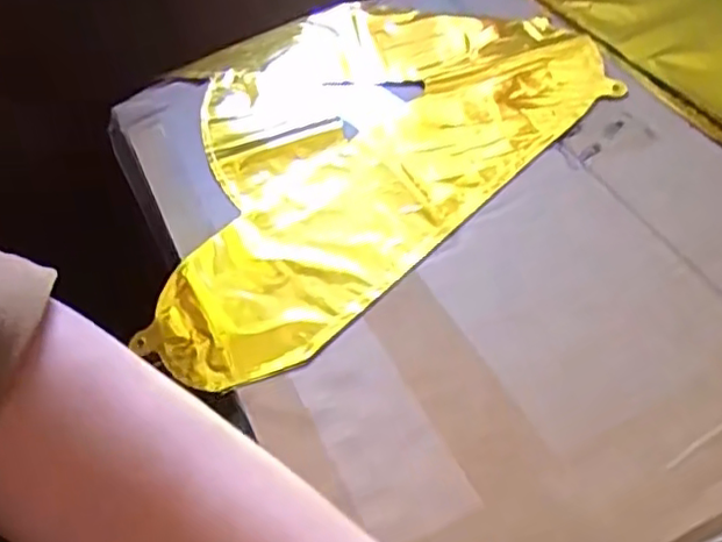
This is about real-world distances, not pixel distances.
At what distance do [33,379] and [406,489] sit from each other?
170 millimetres

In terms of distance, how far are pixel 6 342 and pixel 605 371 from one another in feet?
0.881

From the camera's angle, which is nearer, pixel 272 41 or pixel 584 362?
pixel 584 362

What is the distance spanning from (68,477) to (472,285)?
0.234 metres

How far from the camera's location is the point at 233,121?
51.8 centimetres

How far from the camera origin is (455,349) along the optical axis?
14.66 inches

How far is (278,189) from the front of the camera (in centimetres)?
45.4

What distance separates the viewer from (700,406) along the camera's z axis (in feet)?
1.106

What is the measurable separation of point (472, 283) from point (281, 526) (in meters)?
0.202

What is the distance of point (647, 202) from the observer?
17.07 inches

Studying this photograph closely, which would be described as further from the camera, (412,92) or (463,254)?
(412,92)

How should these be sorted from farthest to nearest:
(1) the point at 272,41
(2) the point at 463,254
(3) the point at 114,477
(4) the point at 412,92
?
(1) the point at 272,41, (4) the point at 412,92, (2) the point at 463,254, (3) the point at 114,477

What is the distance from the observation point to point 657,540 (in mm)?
300

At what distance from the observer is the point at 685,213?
0.424 m

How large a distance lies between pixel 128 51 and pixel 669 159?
0.418 meters

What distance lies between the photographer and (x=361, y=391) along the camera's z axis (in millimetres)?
361

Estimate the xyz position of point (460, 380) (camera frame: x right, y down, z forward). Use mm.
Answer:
(51, 56, 361)

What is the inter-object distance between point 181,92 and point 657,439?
42.7 centimetres

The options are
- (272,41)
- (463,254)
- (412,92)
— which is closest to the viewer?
(463,254)

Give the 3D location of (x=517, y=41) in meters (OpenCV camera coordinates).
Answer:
(0.121, -0.177, 0.547)

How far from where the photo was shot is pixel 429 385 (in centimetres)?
36.0

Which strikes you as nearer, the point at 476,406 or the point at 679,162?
the point at 476,406

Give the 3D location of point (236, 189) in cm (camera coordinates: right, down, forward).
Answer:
(-8.0, -5.3, 45.6)
